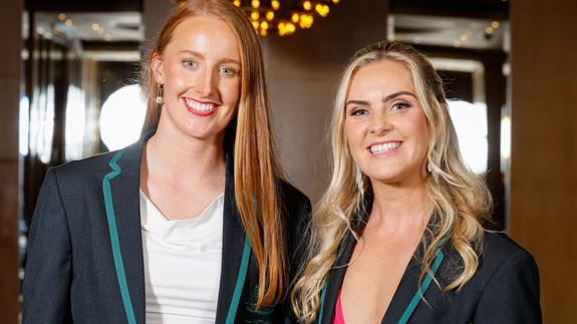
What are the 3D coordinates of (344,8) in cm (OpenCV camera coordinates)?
(49, -134, 679)

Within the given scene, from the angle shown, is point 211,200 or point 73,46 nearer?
point 211,200

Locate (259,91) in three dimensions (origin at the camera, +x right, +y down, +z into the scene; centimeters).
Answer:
(-9, -21, 231)

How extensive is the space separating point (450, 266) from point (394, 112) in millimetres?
470

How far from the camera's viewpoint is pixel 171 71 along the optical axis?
88.7 inches

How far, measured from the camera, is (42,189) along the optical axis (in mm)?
2120

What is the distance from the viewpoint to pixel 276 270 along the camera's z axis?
7.27 ft

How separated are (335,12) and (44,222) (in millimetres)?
5041

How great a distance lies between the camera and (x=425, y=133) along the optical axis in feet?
7.25

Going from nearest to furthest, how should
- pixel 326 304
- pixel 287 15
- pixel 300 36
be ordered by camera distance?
pixel 326 304 → pixel 287 15 → pixel 300 36

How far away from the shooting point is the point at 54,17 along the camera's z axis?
6.79 m

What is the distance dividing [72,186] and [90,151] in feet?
16.4

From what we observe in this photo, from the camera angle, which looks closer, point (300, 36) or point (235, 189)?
point (235, 189)

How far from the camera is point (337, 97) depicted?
2374 millimetres

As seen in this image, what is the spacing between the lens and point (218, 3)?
89.3 inches

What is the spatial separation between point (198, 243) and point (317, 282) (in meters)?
0.36

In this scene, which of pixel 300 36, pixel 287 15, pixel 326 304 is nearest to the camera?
pixel 326 304

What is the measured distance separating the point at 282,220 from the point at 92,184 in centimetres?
59

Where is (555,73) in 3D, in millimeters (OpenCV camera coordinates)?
(2213, -732, 6436)

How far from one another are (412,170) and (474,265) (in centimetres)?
39

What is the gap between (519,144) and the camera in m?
6.48

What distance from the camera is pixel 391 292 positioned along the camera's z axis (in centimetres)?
213

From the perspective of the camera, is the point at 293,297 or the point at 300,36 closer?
the point at 293,297
